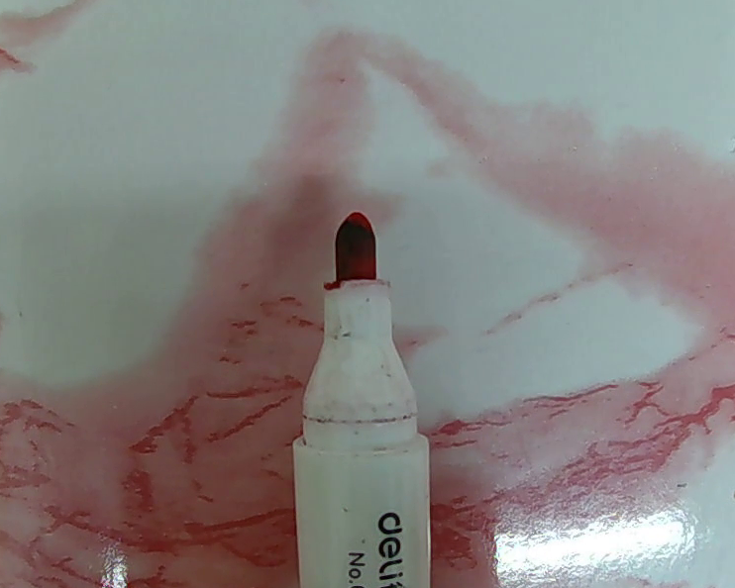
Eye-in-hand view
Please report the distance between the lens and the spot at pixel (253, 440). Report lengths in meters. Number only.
0.085
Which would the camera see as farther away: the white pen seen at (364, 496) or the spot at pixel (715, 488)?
spot at pixel (715, 488)
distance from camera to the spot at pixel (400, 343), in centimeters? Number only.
8.6
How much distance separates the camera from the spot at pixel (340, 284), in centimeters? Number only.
7.6
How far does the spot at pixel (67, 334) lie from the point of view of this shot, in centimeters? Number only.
8.1
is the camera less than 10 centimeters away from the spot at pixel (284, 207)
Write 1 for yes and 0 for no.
1
